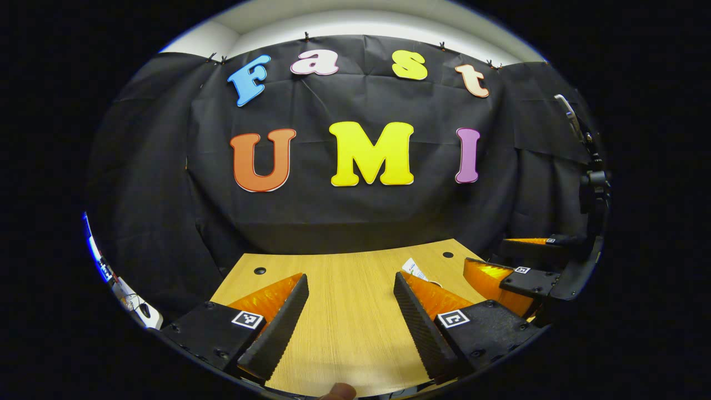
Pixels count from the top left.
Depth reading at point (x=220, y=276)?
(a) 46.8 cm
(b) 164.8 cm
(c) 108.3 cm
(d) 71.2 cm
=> (d) 71.2 cm
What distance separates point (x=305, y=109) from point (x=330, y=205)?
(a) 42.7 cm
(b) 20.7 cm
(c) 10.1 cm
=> (a) 42.7 cm
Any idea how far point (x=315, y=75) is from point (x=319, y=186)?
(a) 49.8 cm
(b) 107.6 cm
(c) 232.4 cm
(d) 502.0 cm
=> (a) 49.8 cm
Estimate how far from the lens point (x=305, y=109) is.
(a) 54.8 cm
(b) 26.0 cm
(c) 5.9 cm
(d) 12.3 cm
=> (a) 54.8 cm
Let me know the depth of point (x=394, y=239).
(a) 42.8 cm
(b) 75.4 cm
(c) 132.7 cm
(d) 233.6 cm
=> (b) 75.4 cm
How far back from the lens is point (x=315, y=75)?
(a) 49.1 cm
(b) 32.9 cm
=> (a) 49.1 cm
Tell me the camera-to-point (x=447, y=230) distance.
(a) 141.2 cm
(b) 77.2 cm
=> (b) 77.2 cm
